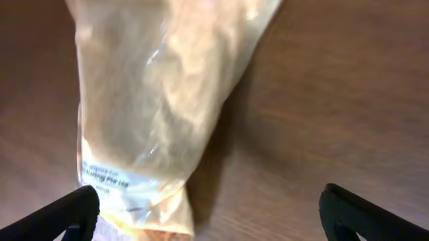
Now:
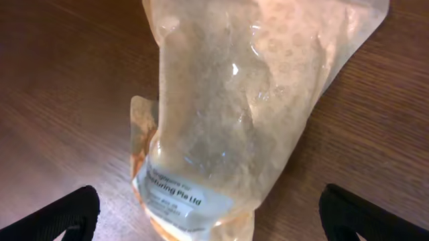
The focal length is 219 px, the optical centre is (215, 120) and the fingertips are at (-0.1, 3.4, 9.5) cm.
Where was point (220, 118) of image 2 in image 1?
[141, 110]
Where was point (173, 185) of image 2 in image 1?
[103, 173]
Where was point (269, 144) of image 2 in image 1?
[186, 127]
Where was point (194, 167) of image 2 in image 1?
[118, 155]
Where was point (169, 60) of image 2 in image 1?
[87, 66]
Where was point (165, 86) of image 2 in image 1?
[85, 90]
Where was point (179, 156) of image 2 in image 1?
[103, 146]
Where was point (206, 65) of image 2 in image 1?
[123, 65]
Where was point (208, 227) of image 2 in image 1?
[144, 207]
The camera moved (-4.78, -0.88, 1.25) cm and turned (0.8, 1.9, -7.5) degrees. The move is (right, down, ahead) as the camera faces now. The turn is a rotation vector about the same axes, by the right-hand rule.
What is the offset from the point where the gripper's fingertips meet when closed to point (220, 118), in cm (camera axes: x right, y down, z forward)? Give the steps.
Match in image 1: (141, 110)
Lens distortion: small
Without the rotation = (141, 110) rotated by (-0.8, -1.9, 7.5) degrees = (135, 103)
Disparity in x = 135 − 220 = -85 px
Pixels from centre = 135 − 215 = -80 px
Depth = (focal length × move right − pixels from centre × move ahead) ÷ disparity = (219 × (-4.78) − (-80) × 1.25) ÷ (-85) = (-1046.82 − (-100)) ÷ (-85) = -946.82 ÷ (-85) = 11.1 cm
Right of the camera = (x − centre x) × depth ÷ focal length = (220 − 215) × 11.1 ÷ 219 = 0.3 cm
Down from the camera = (y − centre y) × depth ÷ focal length = (118 − 120) × 11.1 ÷ 219 = -0.1 cm
From the fingertips = (right, down, depth) − fingertips = (0.3, -0.1, 11.1) − (-0.1, 3.4, 9.5) = (0.4, -3.5, 1.6) cm
Between the fingers? no
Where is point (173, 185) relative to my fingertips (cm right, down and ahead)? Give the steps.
Match in image 1: (103, 173)
Lens distortion: small
Without the rotation = (103, 173) rotated by (-0.8, -1.9, 7.5) degrees = (87, 161)
Disparity in x = 87 − 173 = -86 px
Pixels from centre = 87 − 215 = -128 px
Depth = (focal length × move right − pixels from centre × move ahead) ÷ disparity = (219 × (-4.78) − (-128) × 1.25) ÷ (-86) = (-1046.82 − (-160)) ÷ (-86) = -886.82 ÷ (-86) = 10.3 cm
Right of the camera = (x − centre x) × depth ÷ focal length = (173 − 215) × 10.3 ÷ 219 = -2.0 cm
Down from the camera = (y − centre y) × depth ÷ focal length = (185 − 120) × 10.3 ÷ 219 = 3.1 cm
From the fingertips = (right, down, depth) − fingertips = (-2.0, 3.1, 10.3) − (-0.1, 3.4, 9.5) = (-1.9, -0.3, 0.8) cm
Between the fingers? maybe
